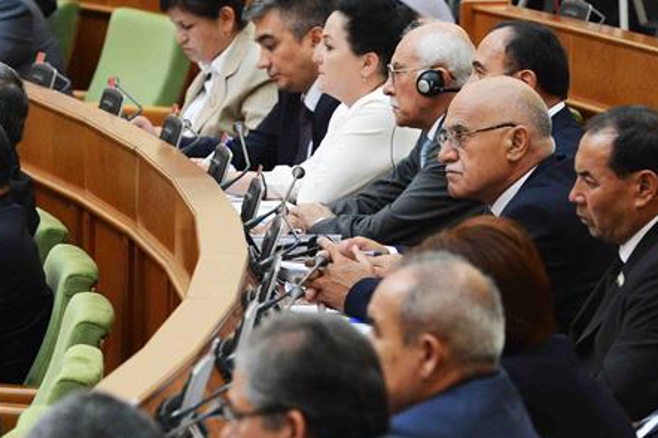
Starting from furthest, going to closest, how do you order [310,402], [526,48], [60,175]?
[60,175], [526,48], [310,402]

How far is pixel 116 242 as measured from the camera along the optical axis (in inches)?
371

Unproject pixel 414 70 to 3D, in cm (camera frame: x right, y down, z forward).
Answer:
(18, -31, 868)

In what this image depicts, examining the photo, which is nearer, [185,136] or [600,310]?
[600,310]

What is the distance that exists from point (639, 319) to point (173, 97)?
5545 mm

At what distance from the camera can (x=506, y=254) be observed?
530 centimetres

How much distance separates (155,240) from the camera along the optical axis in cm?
882

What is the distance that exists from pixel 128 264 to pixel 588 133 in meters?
2.29

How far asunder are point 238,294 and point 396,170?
2.83 metres

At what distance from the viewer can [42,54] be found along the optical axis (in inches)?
445

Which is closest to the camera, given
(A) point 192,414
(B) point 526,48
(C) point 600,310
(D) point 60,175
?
(A) point 192,414

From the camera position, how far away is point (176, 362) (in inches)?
212

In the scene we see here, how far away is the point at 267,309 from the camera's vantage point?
21.0 ft

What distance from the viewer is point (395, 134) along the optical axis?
30.8ft

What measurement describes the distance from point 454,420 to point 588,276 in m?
3.17

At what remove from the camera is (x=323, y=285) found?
7.17 metres

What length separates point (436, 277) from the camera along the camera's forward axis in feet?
15.7

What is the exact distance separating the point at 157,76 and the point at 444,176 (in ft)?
13.7

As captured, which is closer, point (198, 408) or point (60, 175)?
point (198, 408)

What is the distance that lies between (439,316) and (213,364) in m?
0.76

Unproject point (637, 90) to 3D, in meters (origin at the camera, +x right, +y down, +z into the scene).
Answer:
(0.74, -0.31, 10.04)

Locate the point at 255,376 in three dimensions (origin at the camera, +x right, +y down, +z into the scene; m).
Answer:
(-0.07, 0.15, 4.14)

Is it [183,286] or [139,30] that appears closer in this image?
[183,286]
